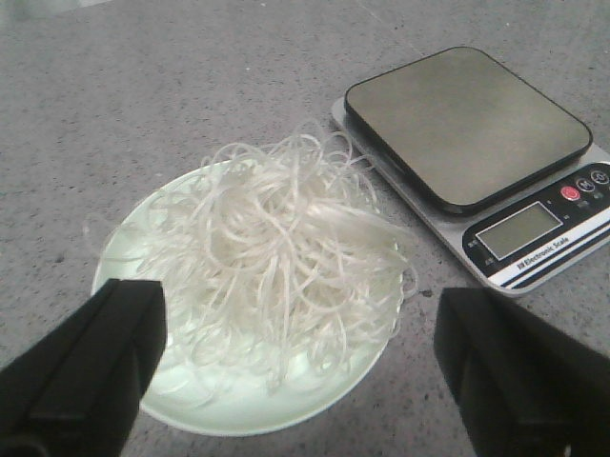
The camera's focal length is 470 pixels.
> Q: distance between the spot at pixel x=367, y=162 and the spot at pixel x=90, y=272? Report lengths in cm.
21.0 centimeters
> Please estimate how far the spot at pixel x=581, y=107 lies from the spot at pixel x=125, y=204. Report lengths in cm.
38.2 centimeters
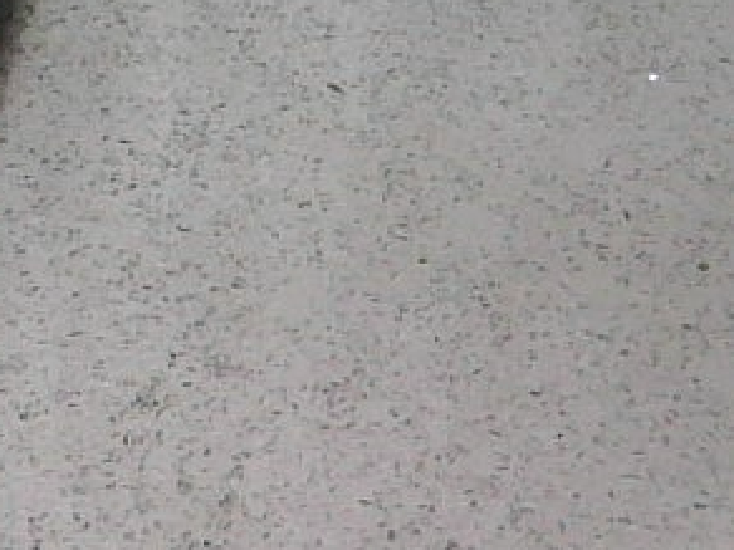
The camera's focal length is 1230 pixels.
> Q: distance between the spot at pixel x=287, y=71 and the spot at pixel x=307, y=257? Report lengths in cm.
7.9 centimeters
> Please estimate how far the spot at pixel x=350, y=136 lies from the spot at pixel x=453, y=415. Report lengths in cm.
10.5 centimeters
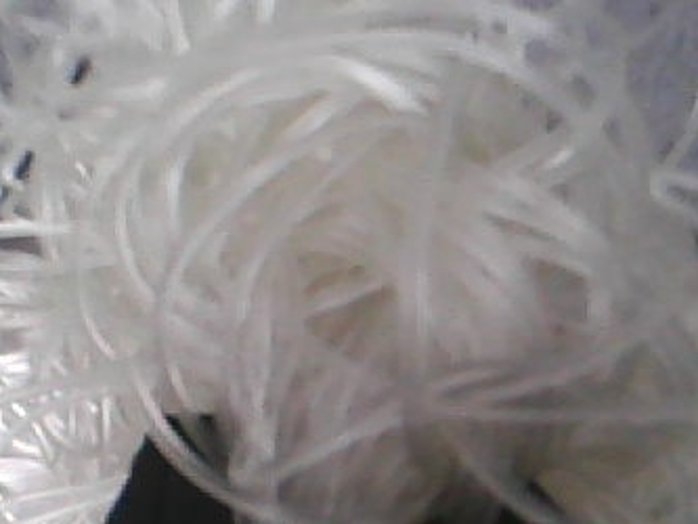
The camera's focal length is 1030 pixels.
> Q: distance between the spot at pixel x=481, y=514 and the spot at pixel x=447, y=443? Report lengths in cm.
0.9 centimeters
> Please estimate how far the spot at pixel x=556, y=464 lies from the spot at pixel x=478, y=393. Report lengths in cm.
1.2 centimeters
